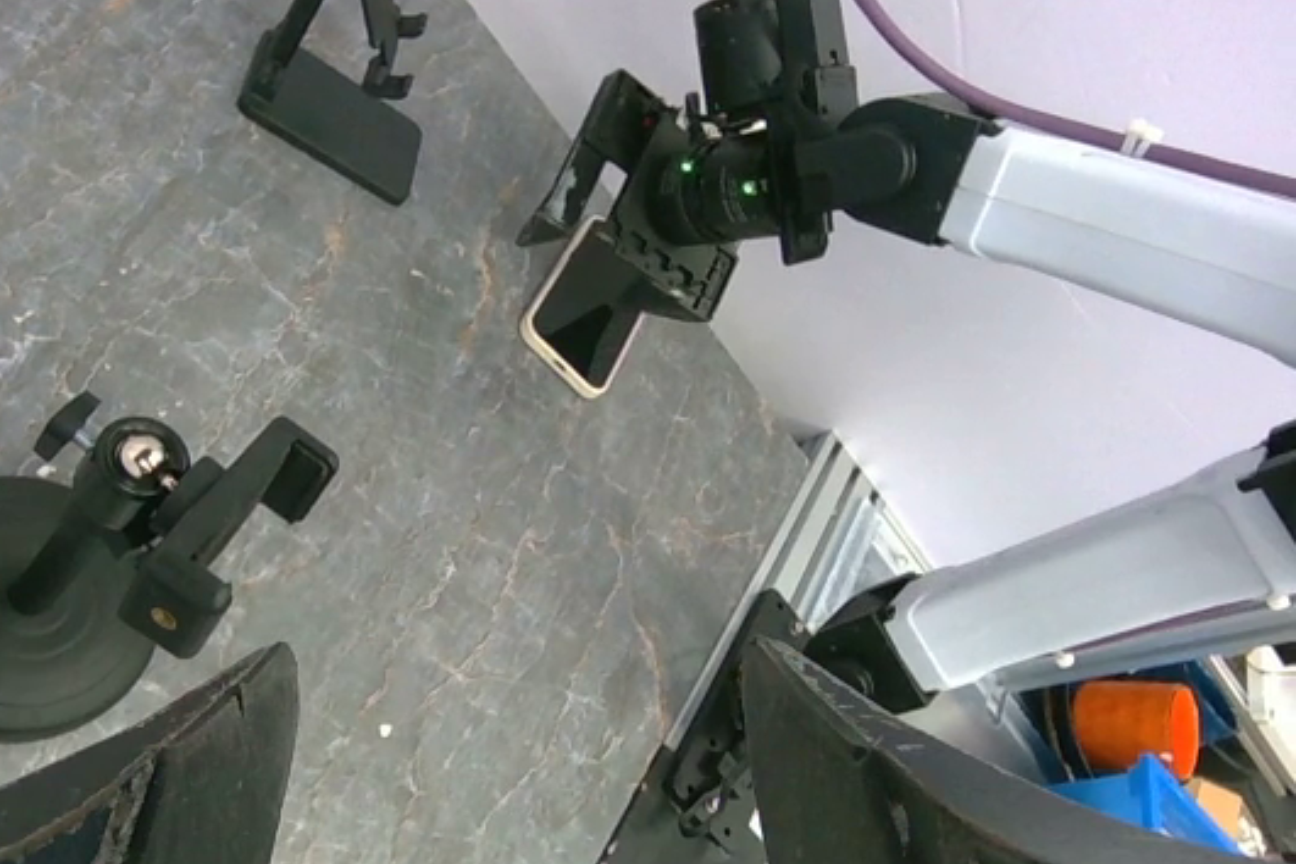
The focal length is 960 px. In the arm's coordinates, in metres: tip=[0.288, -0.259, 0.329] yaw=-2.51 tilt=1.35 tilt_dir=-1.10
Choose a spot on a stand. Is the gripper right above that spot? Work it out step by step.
Stand: at (18, 601)
Where the gripper would land: (68, 846)
Error right in the picture: about -0.042 m
Error up in the picture: about 0.089 m
Picture right, in the arm's axes = (cos(yaw), sin(yaw)) = (cos(-2.51), sin(-2.51)) = (-0.807, -0.590)
Picture up, in the arm's axes = (-sin(yaw), cos(yaw)) = (0.590, -0.807)
Move = error right * picture right + error up * picture up = -0.042 * (-0.807, -0.590) + 0.089 * (0.590, -0.807) = (0.086, -0.047) m
New position = tip + move = (0.288, -0.259) + (0.086, -0.047) = (0.374, -0.306) m
Length of the move = sqrt(0.086^2 + (-0.047)^2) = 0.098 m
Lined up (within 0.02 m)? 0.098 >= 0.02, so no
